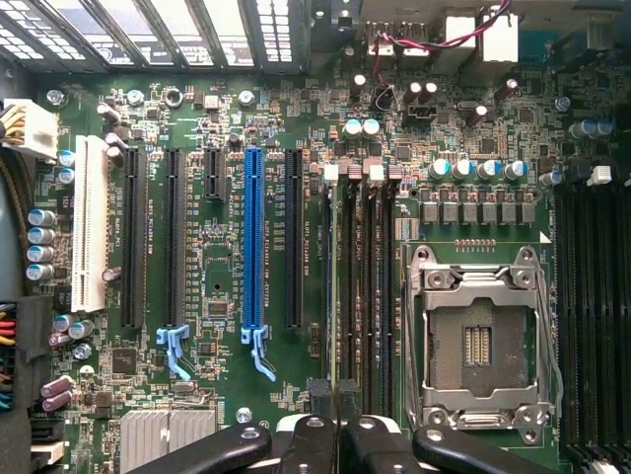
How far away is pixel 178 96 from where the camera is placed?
20.5 cm

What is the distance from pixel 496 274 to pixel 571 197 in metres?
0.058

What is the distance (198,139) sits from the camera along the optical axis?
20.4cm

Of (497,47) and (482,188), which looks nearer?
(497,47)

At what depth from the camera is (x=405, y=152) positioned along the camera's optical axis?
206 mm

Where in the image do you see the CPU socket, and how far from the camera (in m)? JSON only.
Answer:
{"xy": [477, 341], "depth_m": 0.201}

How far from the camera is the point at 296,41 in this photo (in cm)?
17.6

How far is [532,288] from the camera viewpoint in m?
0.201

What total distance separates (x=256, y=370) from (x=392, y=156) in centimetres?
13.3

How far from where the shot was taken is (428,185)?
206mm

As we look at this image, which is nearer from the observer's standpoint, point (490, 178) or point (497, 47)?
point (497, 47)

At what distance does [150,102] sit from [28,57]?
0.059 metres

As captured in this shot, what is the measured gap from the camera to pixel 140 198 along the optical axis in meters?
0.196

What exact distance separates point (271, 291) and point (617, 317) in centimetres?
18.4

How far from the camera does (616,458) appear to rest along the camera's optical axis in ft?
0.635

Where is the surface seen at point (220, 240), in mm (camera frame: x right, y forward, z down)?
(-49, 202, -1)

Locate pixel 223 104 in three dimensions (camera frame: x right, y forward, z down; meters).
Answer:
(-0.049, 0.206, -0.073)

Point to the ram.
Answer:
(333, 286)
